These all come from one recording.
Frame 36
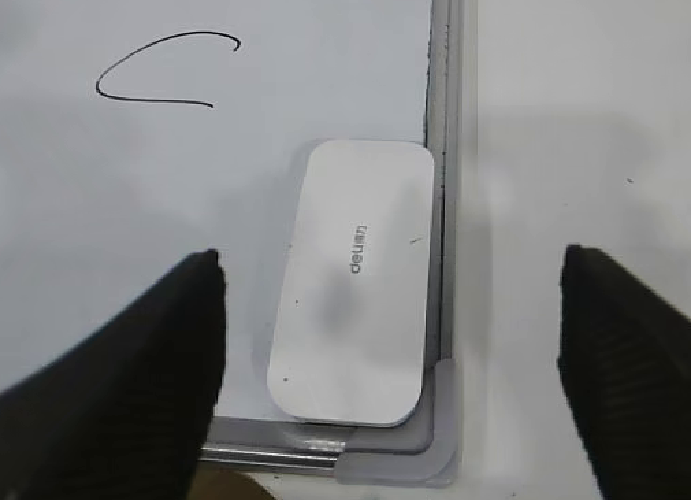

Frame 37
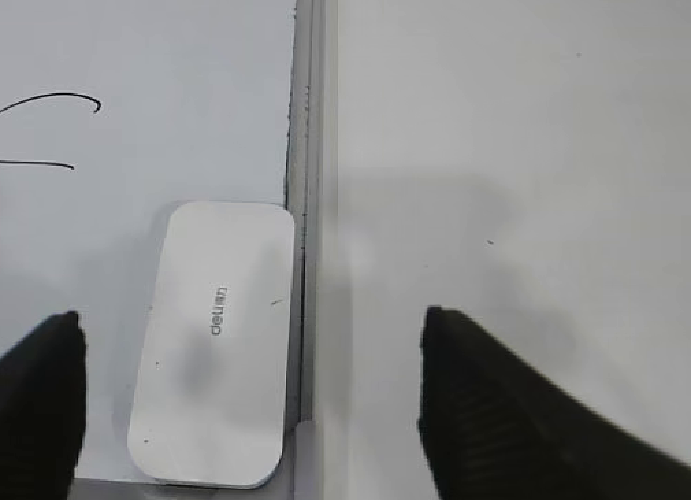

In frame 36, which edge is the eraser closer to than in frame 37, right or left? right
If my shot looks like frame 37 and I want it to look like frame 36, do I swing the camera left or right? left
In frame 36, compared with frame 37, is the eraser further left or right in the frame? right
